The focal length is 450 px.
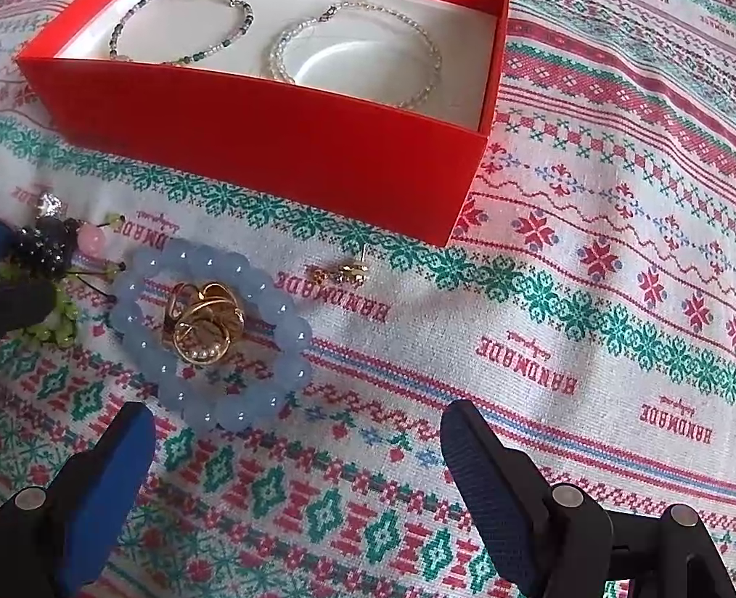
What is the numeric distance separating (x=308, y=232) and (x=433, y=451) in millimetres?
87

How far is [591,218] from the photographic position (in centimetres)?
16.9

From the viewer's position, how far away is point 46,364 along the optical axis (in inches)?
5.29

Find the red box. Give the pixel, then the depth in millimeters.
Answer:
(253, 127), 132 millimeters

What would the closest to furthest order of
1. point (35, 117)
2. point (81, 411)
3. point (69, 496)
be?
point (69, 496), point (81, 411), point (35, 117)

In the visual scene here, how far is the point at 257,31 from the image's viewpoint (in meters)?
0.153

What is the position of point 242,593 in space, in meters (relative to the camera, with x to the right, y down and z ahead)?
(-0.033, 0.086, 0.106)

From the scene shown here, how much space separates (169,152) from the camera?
0.519ft

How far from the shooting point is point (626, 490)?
5.28 inches

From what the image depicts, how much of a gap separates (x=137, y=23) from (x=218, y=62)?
0.056m

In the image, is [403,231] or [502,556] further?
[403,231]

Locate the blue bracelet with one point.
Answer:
(253, 402)

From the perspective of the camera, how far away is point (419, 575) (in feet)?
0.385

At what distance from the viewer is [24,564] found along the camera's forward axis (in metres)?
0.046

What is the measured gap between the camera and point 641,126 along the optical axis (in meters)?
0.185

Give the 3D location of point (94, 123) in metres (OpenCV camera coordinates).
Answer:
(-0.112, -0.075, 0.152)

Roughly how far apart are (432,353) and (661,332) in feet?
0.328

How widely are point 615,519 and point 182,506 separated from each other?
121 millimetres

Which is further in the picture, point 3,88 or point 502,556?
point 3,88
